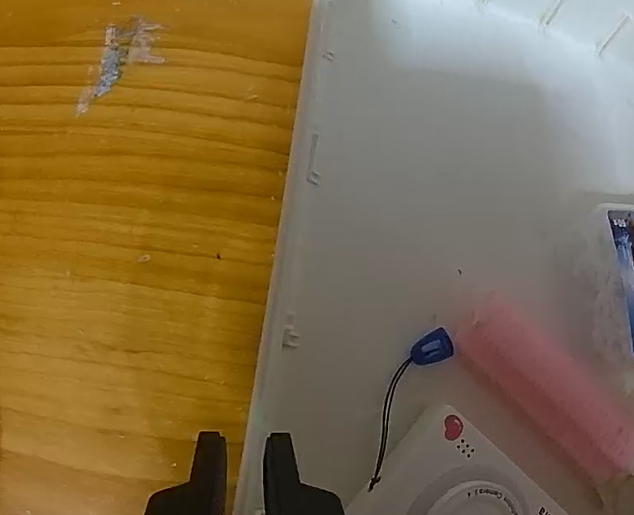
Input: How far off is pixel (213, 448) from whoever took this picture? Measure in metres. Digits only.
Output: 0.099
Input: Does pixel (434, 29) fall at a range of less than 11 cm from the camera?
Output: nope
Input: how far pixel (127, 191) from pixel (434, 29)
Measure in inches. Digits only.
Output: 6.1
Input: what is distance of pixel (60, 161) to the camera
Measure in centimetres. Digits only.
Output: 17.4
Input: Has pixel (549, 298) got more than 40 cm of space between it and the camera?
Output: nope
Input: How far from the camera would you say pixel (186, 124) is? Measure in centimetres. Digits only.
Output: 18.5
